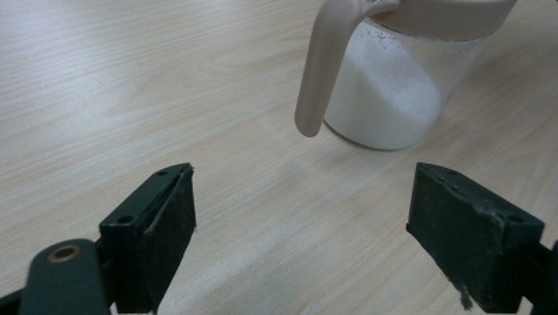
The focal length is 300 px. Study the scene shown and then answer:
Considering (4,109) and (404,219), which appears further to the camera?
(4,109)

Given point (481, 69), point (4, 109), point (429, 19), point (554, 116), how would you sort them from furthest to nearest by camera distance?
point (481, 69)
point (554, 116)
point (4, 109)
point (429, 19)

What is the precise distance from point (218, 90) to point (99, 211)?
0.111 meters

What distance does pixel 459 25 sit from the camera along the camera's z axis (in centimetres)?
12.0

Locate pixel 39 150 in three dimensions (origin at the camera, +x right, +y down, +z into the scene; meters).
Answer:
(-0.133, -0.004, 0.164)

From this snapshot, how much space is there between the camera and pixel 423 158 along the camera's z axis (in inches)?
7.54

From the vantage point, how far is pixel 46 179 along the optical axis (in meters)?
0.153

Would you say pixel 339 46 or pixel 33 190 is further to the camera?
pixel 33 190

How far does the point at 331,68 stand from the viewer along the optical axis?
0.128 metres

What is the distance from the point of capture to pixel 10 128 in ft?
0.562

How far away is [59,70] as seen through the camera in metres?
0.210

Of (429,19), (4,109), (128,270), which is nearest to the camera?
(128,270)

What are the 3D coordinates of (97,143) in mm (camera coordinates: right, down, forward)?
(-105, -8, 172)

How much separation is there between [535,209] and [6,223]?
27.8 cm

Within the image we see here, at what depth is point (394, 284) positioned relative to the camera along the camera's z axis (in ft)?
0.450

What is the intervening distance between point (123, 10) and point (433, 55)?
27.3 cm

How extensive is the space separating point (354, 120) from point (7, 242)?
0.181m

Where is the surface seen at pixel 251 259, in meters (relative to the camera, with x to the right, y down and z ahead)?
(-0.013, 0.047, 0.137)

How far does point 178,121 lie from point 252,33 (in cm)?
12.9

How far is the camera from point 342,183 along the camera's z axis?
0.172m

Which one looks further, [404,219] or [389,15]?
[404,219]

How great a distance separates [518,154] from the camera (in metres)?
0.204

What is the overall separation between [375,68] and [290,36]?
0.150 metres
